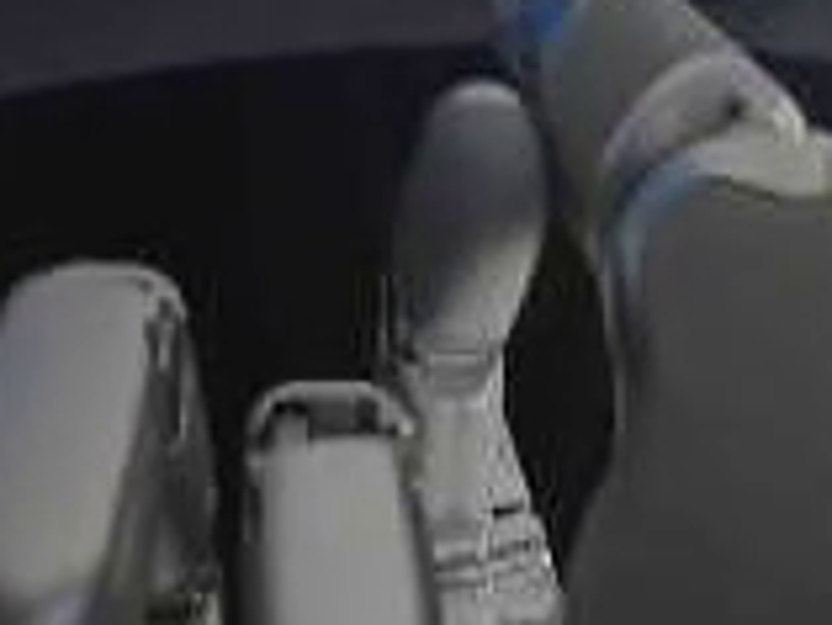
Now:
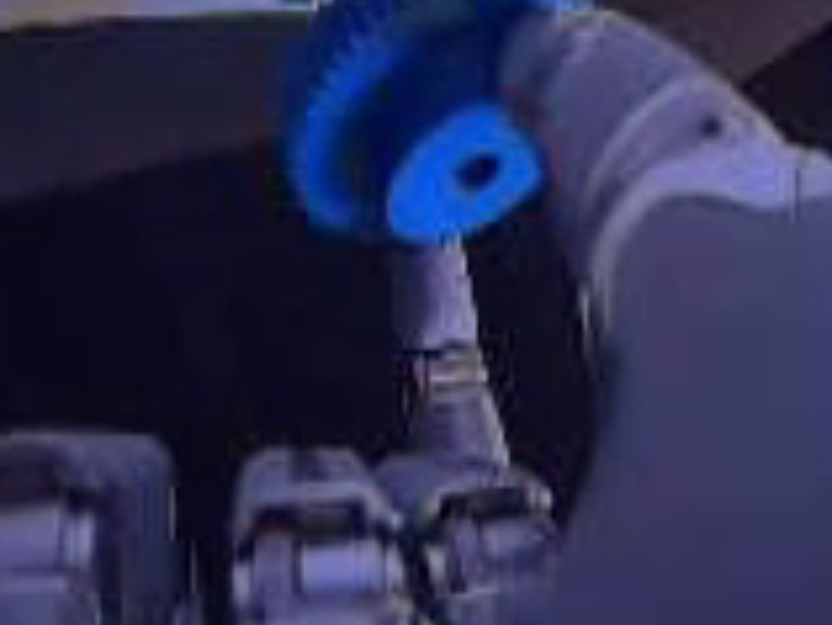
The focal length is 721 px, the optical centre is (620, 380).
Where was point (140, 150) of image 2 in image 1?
[459, 32]
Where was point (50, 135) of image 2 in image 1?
[410, 0]
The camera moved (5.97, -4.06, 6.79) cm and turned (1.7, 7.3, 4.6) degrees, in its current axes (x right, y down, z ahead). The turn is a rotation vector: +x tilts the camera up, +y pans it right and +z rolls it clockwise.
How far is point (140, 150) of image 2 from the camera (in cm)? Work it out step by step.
Same point in image 1: (459, 32)
Lens distortion: too large to triangulate
Depth by eye ~ 23.2 cm
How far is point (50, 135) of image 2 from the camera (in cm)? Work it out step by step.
Same point in image 1: (410, 0)
Lens distortion: too large to triangulate
Depth by eye ~ 18.5 cm
